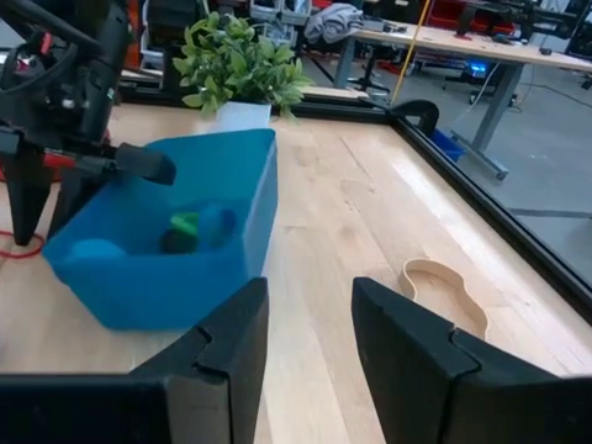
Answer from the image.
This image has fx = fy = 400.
**What distance separates the surface at [300, 403] from the camera in centimeters? Number only.**
25.0

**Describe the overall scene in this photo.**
A light wooden tabletop holds a blue bin with some items inside, a leafy plant and a shallow, curvy wooden tray. A dark robotic arm reaches in from the left, and black gripper fingers are in the foreground. Behind is a workshop-like room with another table and assorted equipment.

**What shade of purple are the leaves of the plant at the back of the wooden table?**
They're green, not purple.

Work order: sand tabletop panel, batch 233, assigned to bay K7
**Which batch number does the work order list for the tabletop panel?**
Batch 233

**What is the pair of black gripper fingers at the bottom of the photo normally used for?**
They are used to grasp and hold objects so a robot can move them.

